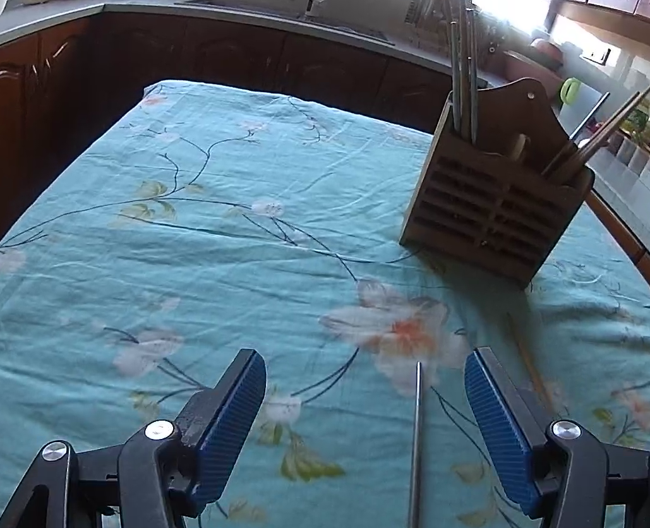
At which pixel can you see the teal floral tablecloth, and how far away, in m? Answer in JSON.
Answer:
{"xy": [141, 244], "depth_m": 0.276}

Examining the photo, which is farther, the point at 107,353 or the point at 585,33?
the point at 585,33

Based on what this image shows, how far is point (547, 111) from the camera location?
0.307m

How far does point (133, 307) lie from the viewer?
0.234 metres

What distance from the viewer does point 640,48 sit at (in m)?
0.959

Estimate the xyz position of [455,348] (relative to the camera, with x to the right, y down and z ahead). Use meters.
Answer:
(0.097, 0.064, 0.275)

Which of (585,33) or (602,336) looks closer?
(602,336)

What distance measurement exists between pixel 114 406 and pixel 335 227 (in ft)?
0.798

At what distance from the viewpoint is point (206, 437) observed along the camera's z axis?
0.074 m

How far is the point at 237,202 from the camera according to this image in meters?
0.348

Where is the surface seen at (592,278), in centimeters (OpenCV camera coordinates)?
(33.3, 2.0, 40.4)

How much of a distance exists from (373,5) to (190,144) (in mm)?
1477

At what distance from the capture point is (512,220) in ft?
1.046

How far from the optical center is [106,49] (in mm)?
1099

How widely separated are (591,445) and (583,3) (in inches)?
63.75

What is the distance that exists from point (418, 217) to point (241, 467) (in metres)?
0.256

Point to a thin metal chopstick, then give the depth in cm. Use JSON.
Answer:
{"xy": [414, 497], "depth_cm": 18.1}

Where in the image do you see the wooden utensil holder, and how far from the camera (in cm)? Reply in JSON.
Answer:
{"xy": [491, 213], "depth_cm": 32.1}

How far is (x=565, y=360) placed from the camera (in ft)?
0.940

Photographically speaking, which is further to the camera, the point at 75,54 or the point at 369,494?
the point at 75,54
